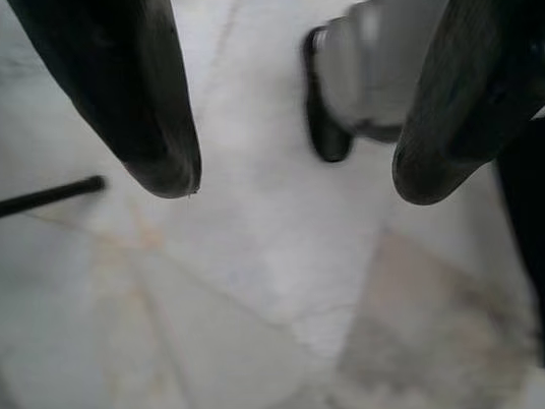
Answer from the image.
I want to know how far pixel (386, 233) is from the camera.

Pixel (386, 233) sits about 61.7cm away.

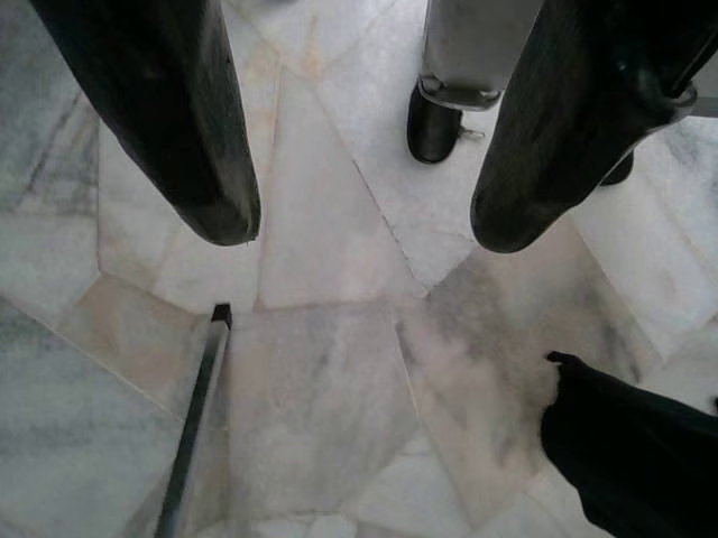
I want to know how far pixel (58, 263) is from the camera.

Pixel (58, 263) sits about 63.7cm away.

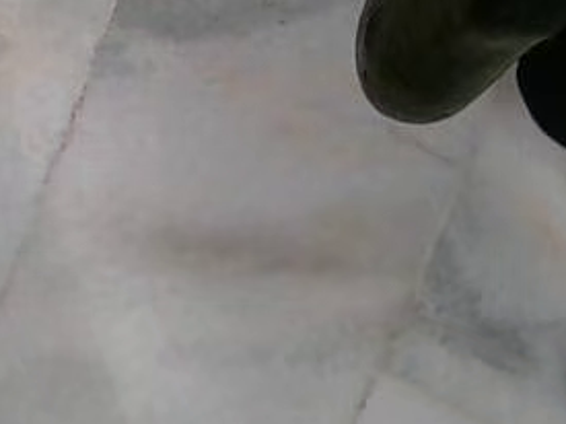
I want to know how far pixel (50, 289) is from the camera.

Pixel (50, 289) sits about 64.9cm away.

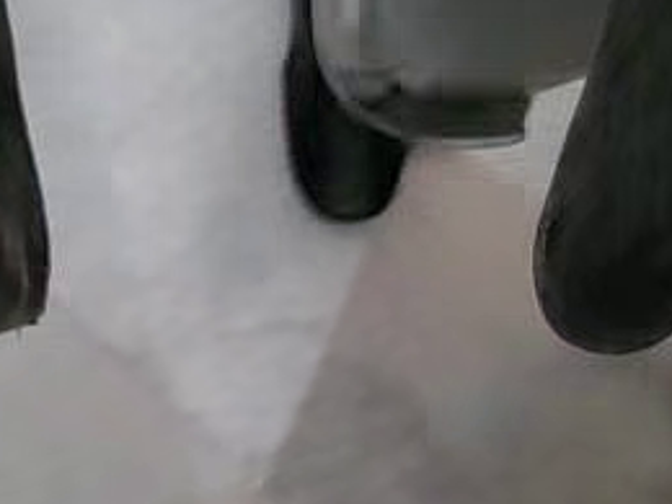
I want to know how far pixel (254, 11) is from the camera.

Pixel (254, 11) sits about 62.6cm away.

